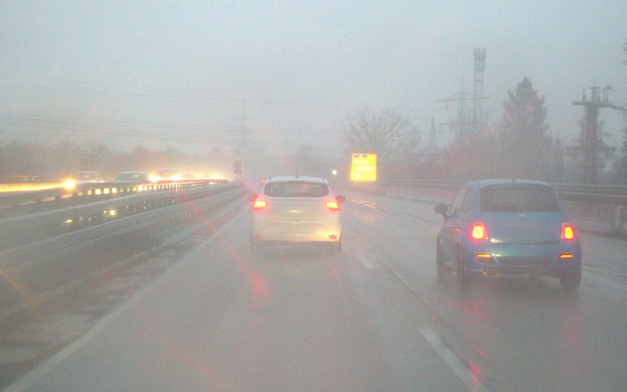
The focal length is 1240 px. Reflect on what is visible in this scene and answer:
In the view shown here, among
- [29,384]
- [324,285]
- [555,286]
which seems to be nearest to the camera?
[29,384]

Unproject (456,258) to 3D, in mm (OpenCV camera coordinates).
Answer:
(1779, 781, 15437)

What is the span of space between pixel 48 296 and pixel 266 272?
27.8 feet

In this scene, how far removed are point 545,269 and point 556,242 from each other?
0.35 meters

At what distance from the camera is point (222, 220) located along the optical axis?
22136 mm

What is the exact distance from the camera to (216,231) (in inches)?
860

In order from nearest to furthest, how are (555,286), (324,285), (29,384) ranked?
(29,384), (555,286), (324,285)

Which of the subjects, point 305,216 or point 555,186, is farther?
point 305,216

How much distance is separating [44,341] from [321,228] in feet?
35.3

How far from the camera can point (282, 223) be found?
22101 millimetres

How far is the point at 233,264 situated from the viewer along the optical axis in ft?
72.0

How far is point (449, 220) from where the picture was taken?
15457mm

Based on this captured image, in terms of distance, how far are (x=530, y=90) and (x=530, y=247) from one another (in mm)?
1930

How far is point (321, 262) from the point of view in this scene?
22104mm

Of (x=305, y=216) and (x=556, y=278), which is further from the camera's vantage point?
(x=305, y=216)

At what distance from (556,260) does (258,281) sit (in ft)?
25.5

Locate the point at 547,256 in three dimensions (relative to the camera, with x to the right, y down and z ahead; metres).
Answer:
(2.88, 0.74, 15.25)

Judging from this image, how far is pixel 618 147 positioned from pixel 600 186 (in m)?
0.53

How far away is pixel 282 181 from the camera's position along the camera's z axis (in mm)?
22349

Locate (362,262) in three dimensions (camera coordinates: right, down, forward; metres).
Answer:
(0.87, 1.17, 21.91)

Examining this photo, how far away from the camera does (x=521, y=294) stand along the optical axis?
15328mm

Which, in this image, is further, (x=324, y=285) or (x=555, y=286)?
(x=324, y=285)

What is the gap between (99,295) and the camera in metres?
15.1
